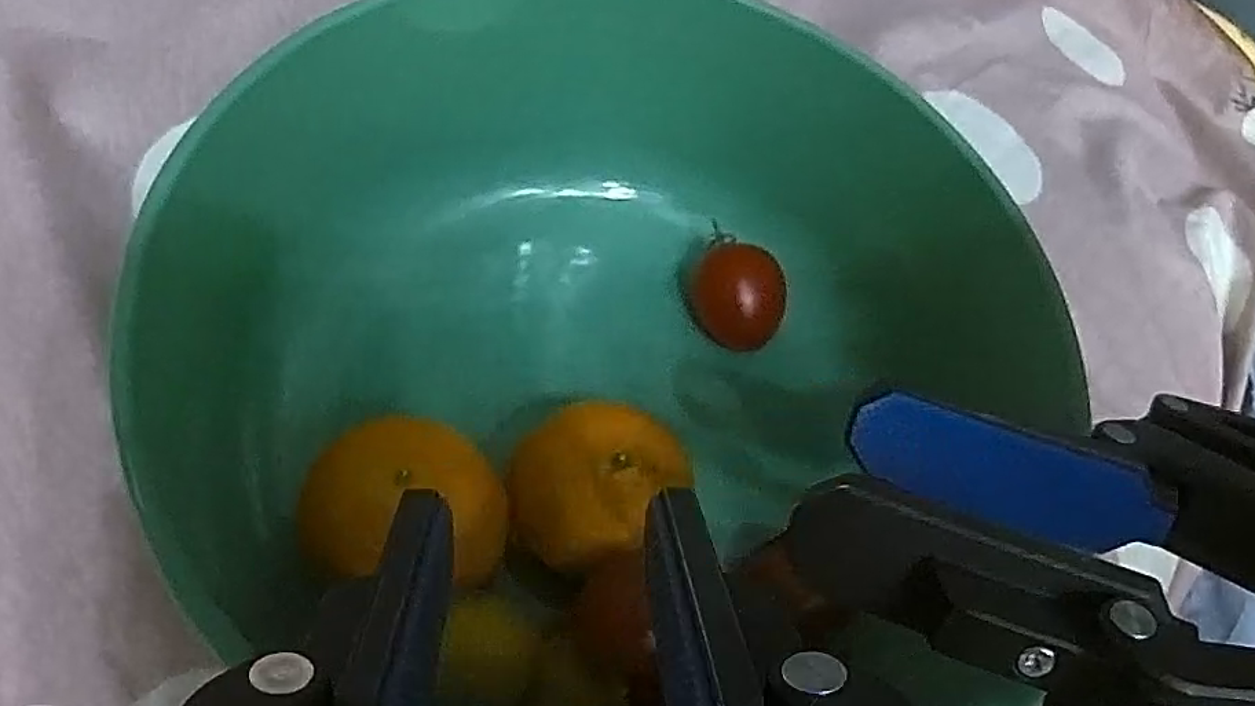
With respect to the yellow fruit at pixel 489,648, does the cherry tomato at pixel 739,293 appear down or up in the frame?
Up
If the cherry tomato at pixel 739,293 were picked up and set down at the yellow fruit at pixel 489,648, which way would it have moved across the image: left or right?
Left
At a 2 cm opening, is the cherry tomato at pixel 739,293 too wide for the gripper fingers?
Yes
